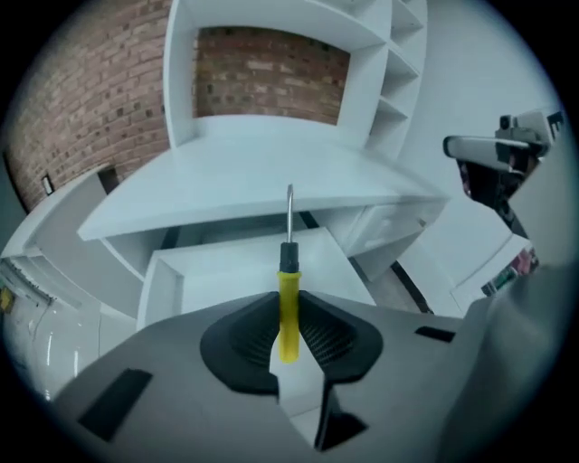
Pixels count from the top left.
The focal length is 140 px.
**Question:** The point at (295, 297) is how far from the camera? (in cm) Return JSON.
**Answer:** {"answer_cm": 9.8}

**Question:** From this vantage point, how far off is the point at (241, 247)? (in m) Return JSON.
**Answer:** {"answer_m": 0.227}

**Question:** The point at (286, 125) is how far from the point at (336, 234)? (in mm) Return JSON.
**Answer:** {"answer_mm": 585}

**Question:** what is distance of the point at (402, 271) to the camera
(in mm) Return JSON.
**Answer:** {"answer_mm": 881}

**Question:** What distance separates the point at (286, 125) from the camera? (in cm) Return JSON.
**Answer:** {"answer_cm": 55.6}

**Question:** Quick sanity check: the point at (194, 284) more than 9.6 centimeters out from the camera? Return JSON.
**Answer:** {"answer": true}

